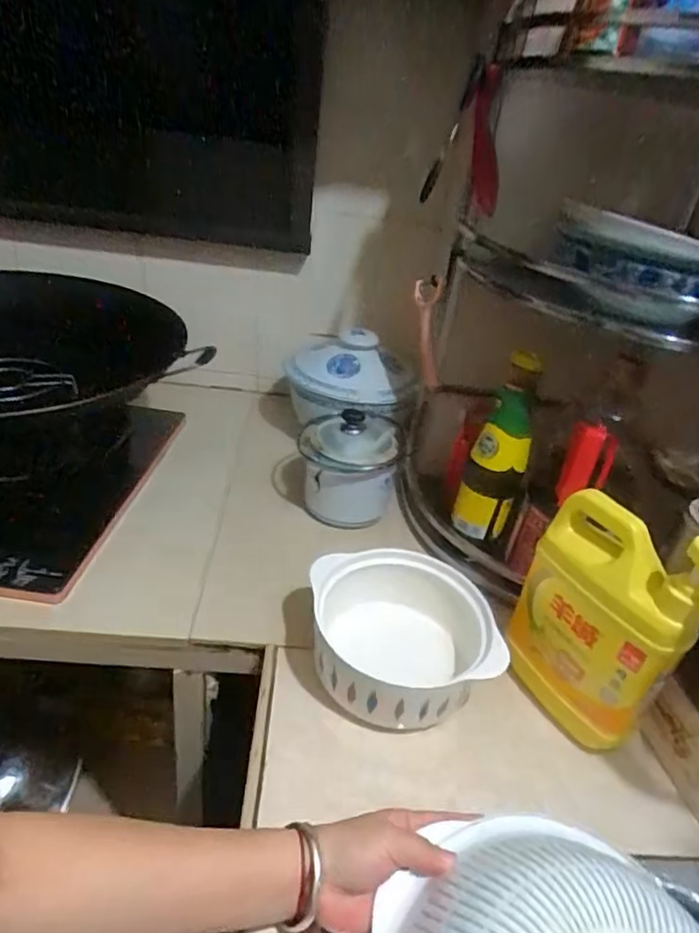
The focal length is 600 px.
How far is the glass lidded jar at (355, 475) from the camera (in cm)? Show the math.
Opposite edges: (351, 407), (350, 528)
True size ≈ 16.9 cm
Size in the image = √((351 - 350)² + (528 - 407)²) = 121 px
Depth = focal length · true size / size in the image = 600 · 16.9 / 121 = 83.8 cm
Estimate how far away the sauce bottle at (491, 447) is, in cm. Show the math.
Opposite edges: (534, 354), (470, 539)
True size ≈ 23.3 cm
Size in the image = √((534 - 470)² + (539 - 354)²) = 196 px
Depth = focal length · true size / size in the image = 600 · 23.3 / 196 = 71.3 cm
